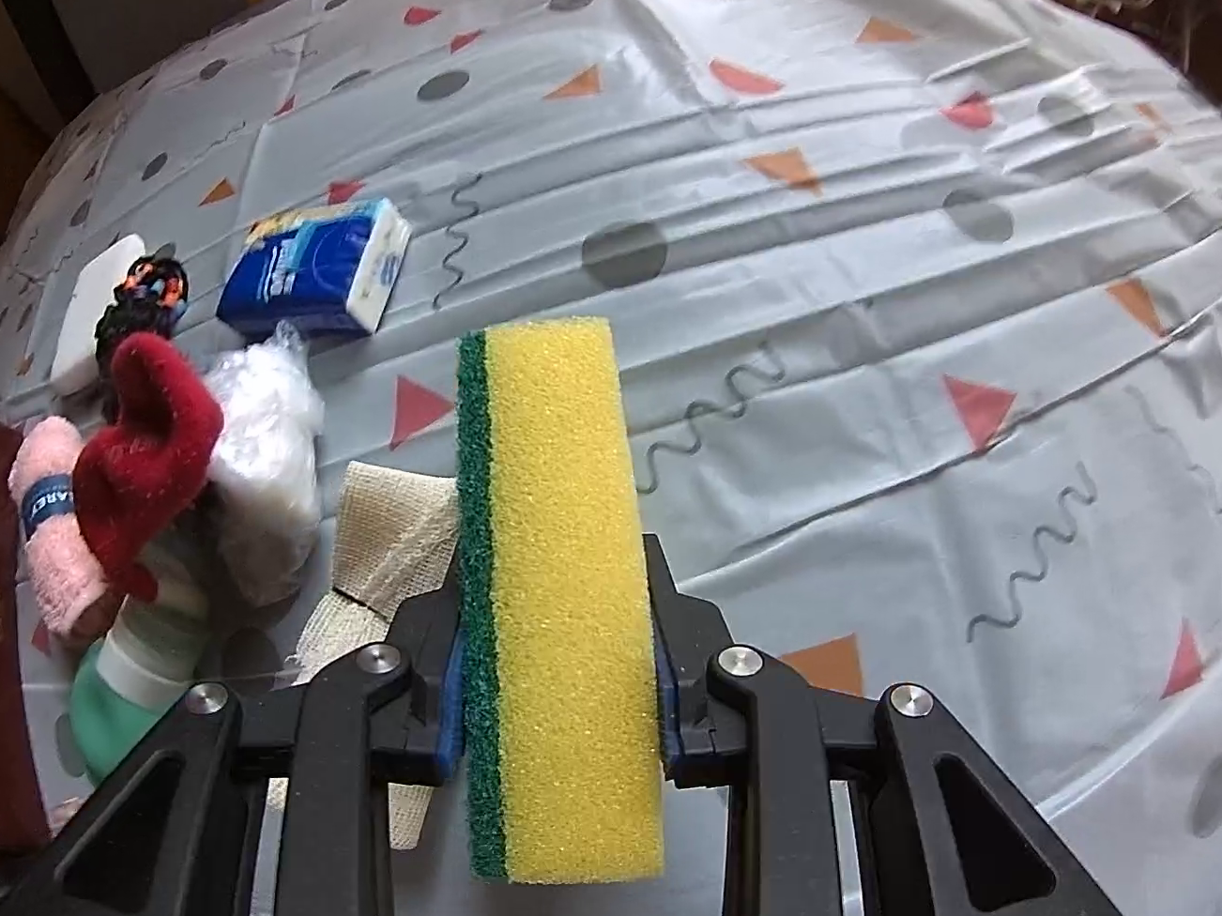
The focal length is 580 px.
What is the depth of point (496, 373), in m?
0.107
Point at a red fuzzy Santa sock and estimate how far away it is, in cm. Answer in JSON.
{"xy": [145, 465], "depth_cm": 12.7}
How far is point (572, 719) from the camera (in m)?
0.080
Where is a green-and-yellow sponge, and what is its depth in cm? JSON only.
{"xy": [561, 694], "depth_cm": 8.2}
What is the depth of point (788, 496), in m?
0.151
